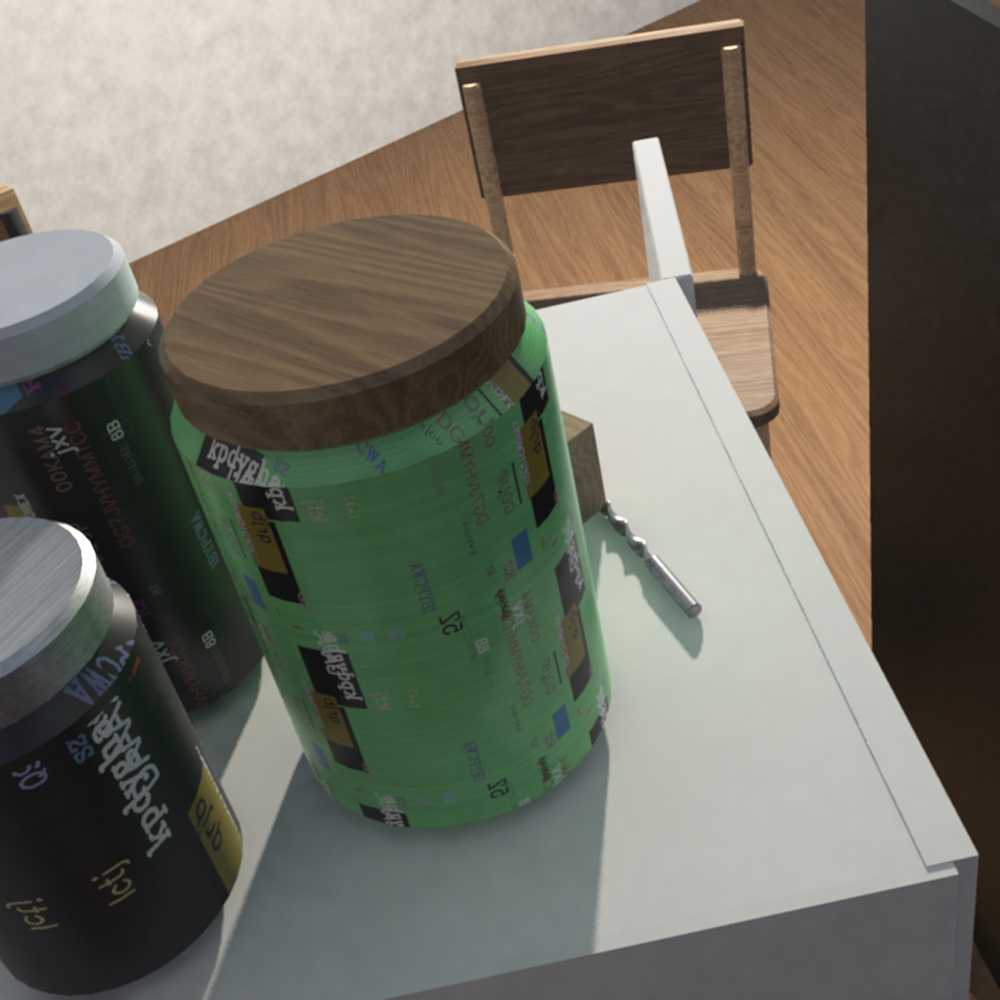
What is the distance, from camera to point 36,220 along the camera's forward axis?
344.5cm

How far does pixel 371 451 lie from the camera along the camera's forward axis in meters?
0.26

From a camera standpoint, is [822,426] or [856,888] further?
[822,426]

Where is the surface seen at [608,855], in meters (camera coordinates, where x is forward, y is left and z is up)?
(0.314, -0.027, -0.089)

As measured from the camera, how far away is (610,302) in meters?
0.54

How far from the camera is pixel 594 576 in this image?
39.8 centimetres

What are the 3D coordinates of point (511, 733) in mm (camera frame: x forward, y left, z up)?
(309, -3, -58)

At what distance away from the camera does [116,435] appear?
12.72 inches

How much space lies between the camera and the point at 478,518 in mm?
272

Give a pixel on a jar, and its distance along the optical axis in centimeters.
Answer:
(397, 511), 26.2 centimeters

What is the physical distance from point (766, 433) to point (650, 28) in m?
3.17

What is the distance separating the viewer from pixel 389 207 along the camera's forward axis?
362.5 centimetres

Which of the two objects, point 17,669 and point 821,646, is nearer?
point 17,669

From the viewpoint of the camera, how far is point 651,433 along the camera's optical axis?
0.46 metres

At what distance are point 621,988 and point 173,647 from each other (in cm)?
15.6

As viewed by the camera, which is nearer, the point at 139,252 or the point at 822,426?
the point at 822,426

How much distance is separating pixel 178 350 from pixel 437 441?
62mm

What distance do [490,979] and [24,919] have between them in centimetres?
10.8
